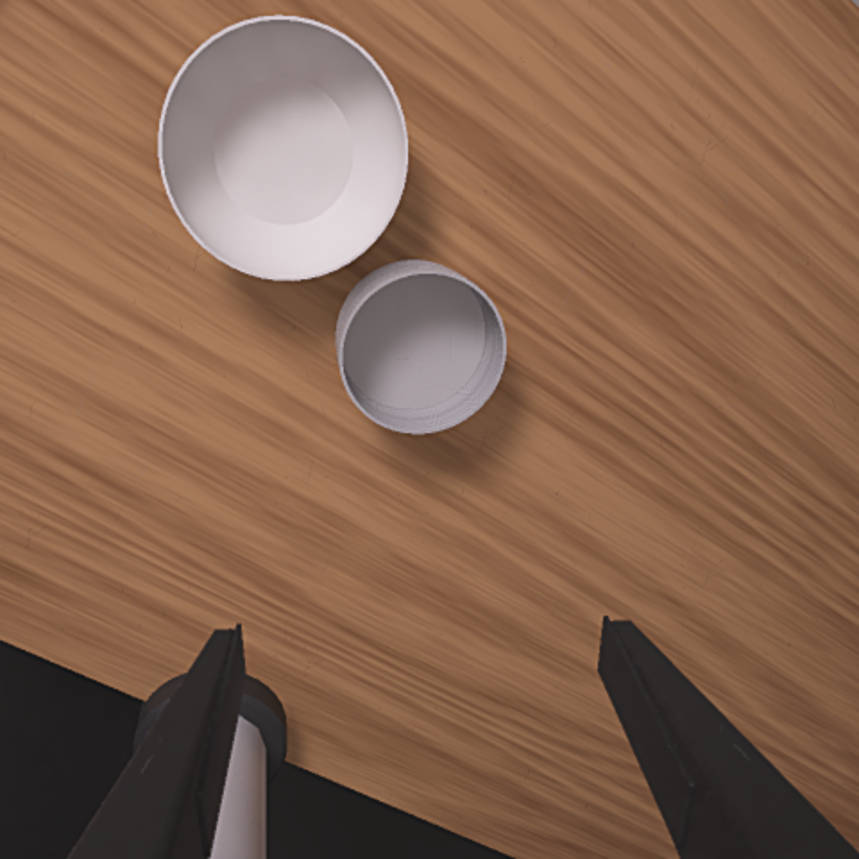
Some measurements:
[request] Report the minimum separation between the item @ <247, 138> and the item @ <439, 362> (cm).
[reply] 1.5
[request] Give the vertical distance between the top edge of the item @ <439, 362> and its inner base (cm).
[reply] 2.8
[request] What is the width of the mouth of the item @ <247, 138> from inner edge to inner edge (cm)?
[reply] 10.0
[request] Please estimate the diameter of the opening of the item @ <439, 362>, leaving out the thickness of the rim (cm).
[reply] 7.5
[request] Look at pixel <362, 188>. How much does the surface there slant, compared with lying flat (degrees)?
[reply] 42
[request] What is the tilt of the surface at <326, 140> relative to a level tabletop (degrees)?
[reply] 0
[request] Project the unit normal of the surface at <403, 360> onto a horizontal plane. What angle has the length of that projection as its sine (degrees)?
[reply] 0
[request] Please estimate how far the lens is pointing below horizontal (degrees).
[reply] 65
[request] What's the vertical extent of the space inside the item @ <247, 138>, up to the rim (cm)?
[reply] 2.7
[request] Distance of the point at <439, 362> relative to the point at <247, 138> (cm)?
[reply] 13.9
